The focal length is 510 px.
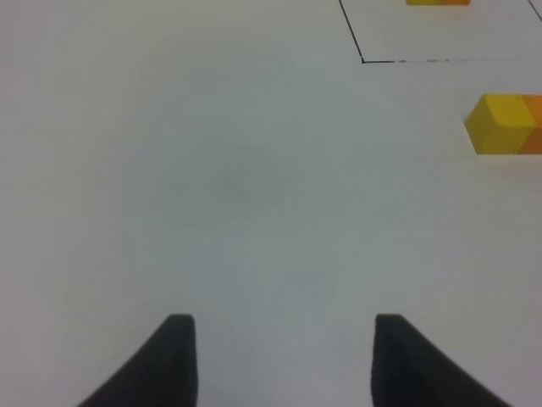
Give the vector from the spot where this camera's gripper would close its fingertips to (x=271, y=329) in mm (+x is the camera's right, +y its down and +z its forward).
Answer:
(-6, 55, 234)

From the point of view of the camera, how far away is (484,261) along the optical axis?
1.345ft

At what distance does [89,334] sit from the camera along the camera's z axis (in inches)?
13.51

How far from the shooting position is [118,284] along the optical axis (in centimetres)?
36.7

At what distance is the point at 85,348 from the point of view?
33.7cm

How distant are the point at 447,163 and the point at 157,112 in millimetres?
268

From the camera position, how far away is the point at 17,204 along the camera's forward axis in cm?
39.8

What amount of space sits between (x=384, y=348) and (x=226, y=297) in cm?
26.7

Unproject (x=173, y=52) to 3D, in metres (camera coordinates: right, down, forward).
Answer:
(-0.103, -0.154, 0.520)

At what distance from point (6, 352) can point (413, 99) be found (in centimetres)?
41.2

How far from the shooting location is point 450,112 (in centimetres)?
50.9

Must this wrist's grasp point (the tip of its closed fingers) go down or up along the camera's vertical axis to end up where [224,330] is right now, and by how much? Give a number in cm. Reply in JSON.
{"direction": "down", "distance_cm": 5.5}

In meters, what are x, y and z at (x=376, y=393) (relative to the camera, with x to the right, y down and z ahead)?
(0.023, 0.043, 0.119)

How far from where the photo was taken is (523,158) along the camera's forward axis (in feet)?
1.58

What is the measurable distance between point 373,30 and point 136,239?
36.0 centimetres

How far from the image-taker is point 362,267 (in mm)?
395

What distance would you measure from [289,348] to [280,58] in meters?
0.31

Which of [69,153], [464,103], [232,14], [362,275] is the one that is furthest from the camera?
[232,14]

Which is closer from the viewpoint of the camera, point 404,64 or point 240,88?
point 240,88

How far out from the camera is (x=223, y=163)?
44.3 cm

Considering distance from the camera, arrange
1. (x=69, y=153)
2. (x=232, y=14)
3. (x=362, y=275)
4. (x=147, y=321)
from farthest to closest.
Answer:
(x=232, y=14) → (x=69, y=153) → (x=362, y=275) → (x=147, y=321)

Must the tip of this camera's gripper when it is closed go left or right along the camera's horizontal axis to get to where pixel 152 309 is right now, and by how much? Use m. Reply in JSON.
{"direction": "left", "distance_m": 0.089}

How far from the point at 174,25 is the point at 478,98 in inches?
12.75

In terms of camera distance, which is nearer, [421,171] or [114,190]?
[114,190]

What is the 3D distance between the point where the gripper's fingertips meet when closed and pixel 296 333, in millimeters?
241

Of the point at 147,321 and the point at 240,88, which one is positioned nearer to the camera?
the point at 147,321

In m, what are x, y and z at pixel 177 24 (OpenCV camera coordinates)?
(-0.104, -0.193, 0.547)
